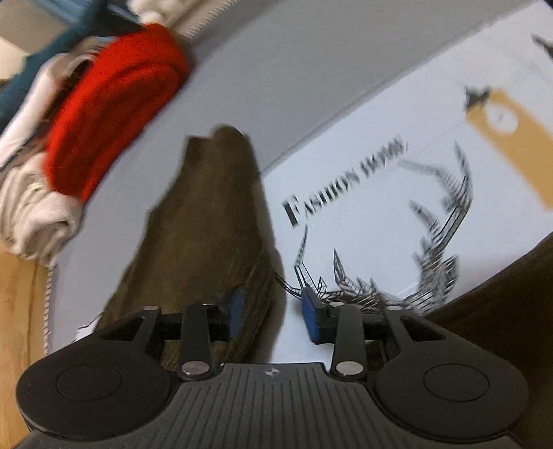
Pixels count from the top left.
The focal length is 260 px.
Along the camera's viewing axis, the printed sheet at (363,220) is 21.9 centimetres out.
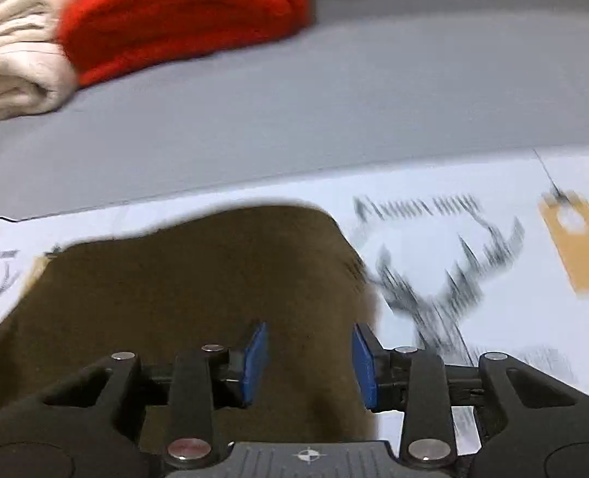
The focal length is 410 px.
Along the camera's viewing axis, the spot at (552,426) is 5.5 centimetres out.
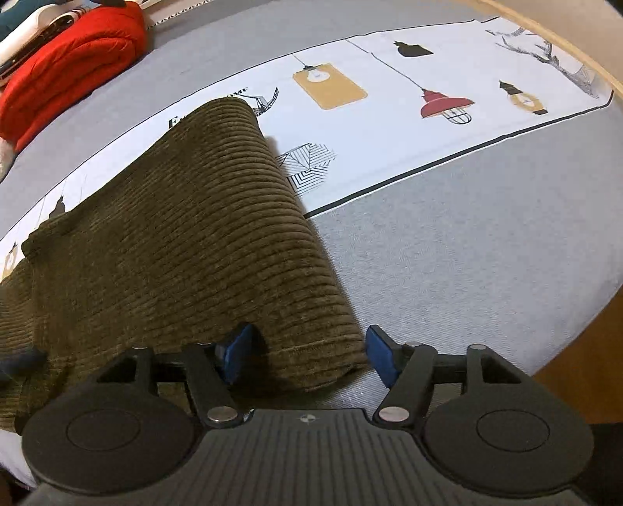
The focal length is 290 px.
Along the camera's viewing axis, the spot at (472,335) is 17.5 centimetres out.
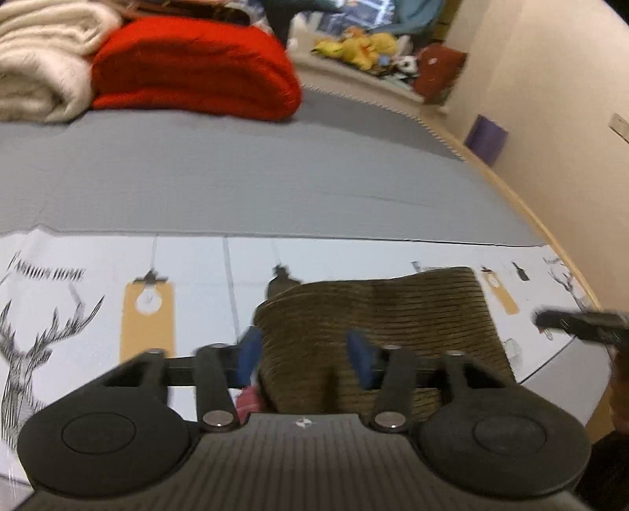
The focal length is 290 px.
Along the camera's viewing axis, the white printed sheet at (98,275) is 28.3 centimetres out.
